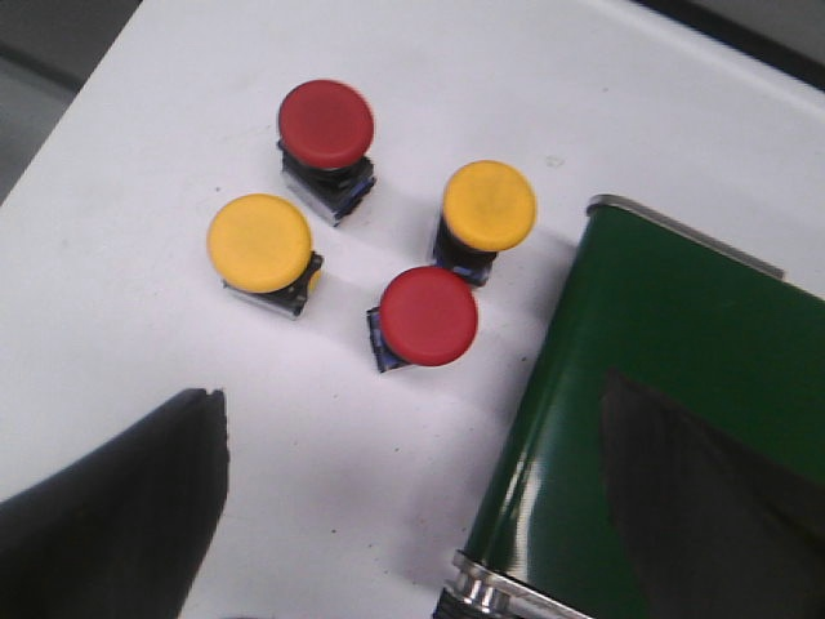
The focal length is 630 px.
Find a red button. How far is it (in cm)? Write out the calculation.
Pixel: (428, 315)
Endpoints: (428, 267), (428, 365)
Size in the image = 365 - 267 = 98 px
Actual size ≈ 3.7 cm
Depth = focal length × actual size / size in the image = 630 × 3.7 / 98 = 23.8 cm
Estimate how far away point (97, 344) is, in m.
0.29
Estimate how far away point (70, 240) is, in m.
0.30
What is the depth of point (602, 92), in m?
0.35
